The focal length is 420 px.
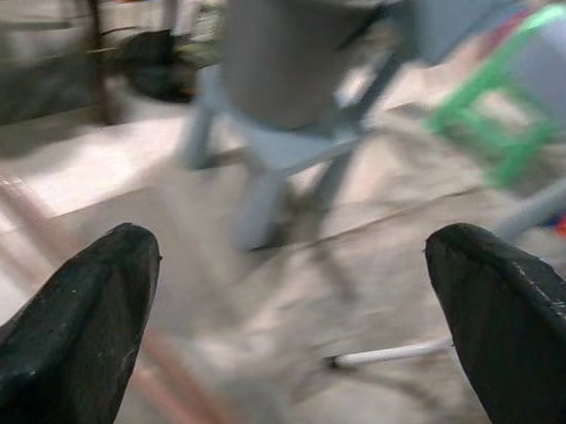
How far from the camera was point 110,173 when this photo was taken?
0.95 metres

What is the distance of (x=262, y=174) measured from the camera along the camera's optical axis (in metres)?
0.83

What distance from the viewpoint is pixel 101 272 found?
7.0 centimetres

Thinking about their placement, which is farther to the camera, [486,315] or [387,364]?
[387,364]

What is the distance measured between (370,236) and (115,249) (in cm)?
103.9

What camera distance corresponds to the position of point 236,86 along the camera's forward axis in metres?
0.80

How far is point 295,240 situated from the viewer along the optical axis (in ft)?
3.31

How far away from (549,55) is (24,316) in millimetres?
370

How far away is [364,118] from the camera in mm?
903

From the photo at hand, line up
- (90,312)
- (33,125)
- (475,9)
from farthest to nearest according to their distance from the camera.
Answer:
1. (33,125)
2. (475,9)
3. (90,312)

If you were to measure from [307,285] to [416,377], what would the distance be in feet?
1.01

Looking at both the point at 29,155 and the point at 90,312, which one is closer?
the point at 90,312

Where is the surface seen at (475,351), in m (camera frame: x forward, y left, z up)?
(0.084, -0.038, -0.028)

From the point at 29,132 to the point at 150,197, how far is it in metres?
0.33

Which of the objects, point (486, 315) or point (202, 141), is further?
point (202, 141)

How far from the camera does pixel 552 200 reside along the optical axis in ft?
3.19

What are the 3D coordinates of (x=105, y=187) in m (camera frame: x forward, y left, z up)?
(0.931, 0.406, 0.055)

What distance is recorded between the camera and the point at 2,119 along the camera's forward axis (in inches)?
36.98

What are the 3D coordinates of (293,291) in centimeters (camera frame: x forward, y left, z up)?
(93.8, -2.4, -18.0)

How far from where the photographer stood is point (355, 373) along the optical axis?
884mm

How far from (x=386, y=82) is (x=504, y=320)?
840mm

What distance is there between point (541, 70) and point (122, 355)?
355 millimetres

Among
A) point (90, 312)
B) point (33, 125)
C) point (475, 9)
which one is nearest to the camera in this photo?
point (90, 312)
